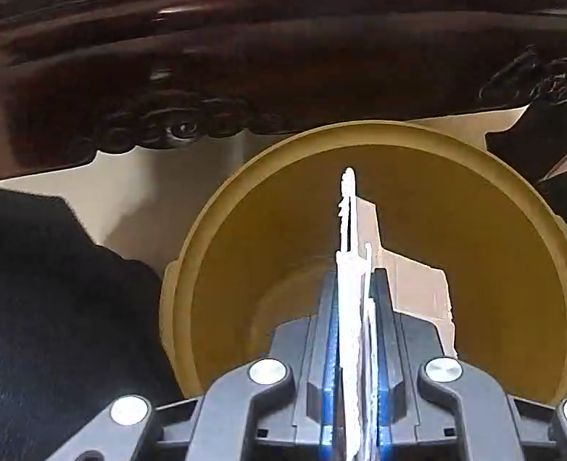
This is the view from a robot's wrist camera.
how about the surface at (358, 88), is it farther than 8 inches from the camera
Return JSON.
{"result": true}
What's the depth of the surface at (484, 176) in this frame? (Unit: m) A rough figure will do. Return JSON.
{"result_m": 0.31}
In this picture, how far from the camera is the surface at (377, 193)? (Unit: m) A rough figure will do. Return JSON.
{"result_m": 0.38}
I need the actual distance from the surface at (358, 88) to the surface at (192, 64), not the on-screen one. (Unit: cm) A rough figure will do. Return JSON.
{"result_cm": 12}
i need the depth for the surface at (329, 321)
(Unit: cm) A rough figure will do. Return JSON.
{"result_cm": 10}
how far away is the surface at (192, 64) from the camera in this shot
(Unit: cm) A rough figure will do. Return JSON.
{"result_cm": 26}
